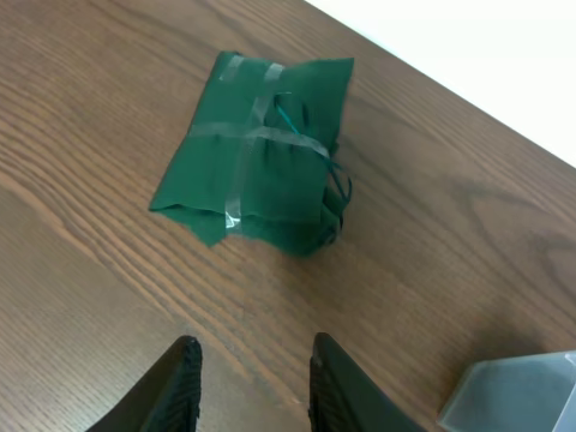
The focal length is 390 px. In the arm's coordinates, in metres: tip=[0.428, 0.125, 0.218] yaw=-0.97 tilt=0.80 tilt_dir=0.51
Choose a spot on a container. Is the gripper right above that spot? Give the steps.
Container: at (557, 391)
Spot straight below the gripper: (214, 354)
Error right in the image ~ 0.185 m
Error up in the image ~ -0.017 m
Image right, in the arm's axes = (cos(yaw), sin(yaw)) = (cos(-0.97), sin(-0.97)) = (0.565, -0.825)
Image up, in the arm's axes = (-sin(yaw), cos(yaw)) = (0.825, 0.565)
Move = error right * image right + error up * image up = 0.185 * (0.565, -0.825) + (-0.017) * (0.825, 0.565) = (0.090, -0.162) m
New position = tip + move = (0.428, 0.125) + (0.090, -0.162) = (0.518, -0.037) m
Length of the move = sqrt(0.090**2 + (-0.162)**2) = 0.185 m
Lined up (within 0.02 m)? 0.185 >= 0.02, so no
